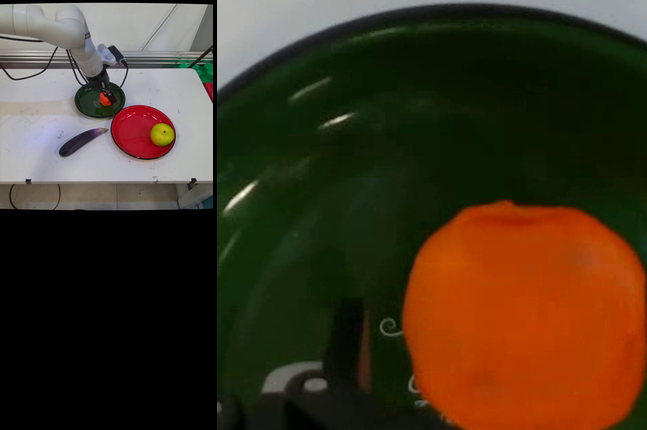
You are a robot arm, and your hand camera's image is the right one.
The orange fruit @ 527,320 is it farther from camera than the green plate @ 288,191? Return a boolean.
false
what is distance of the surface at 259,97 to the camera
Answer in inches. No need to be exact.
9
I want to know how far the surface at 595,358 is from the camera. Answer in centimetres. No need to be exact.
20
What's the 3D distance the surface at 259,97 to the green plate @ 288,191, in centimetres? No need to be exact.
3
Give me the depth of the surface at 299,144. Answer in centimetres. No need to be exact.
25
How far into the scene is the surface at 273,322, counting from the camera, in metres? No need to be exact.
0.26
